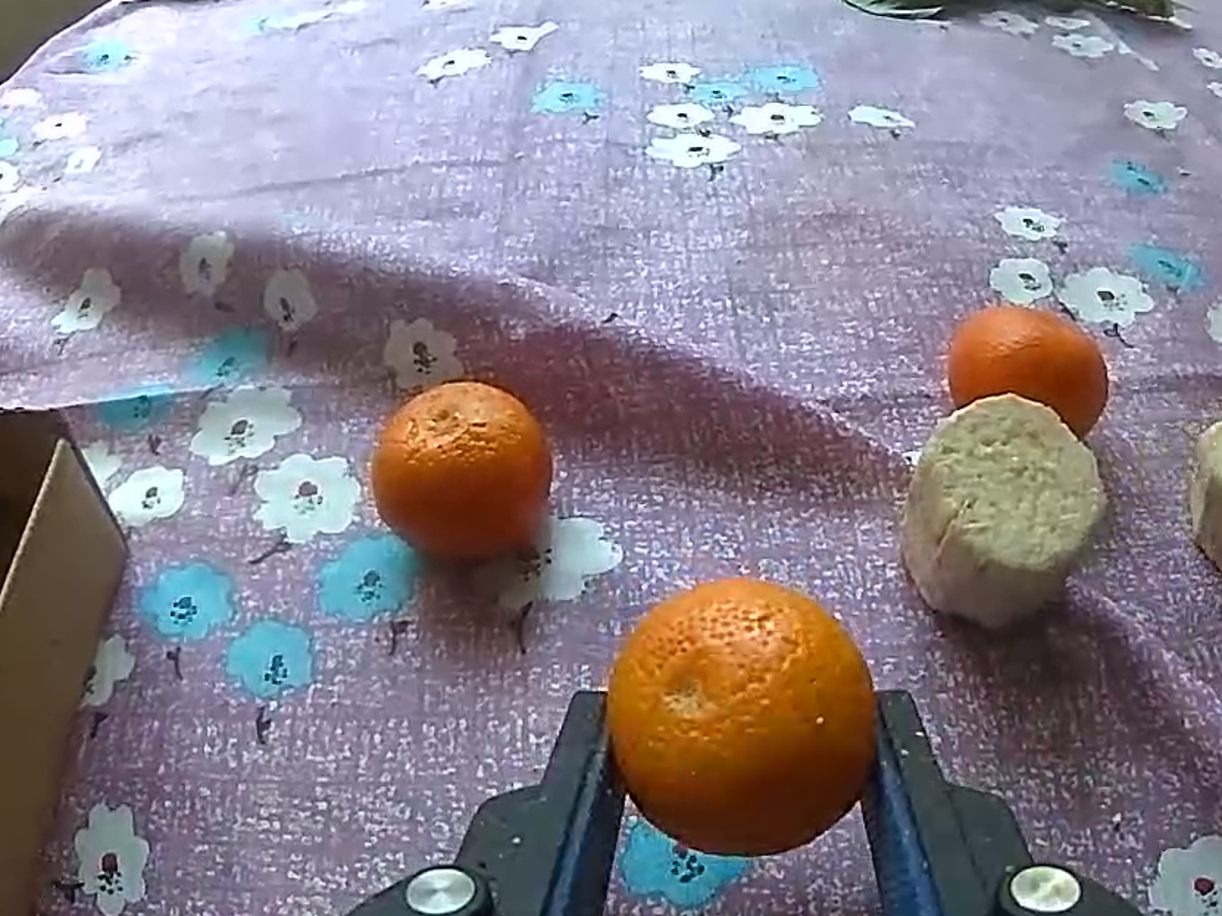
Query: What's the minimum gripper opening that fits around the orange at (741, 700), in inches?
Result: 1.3 inches
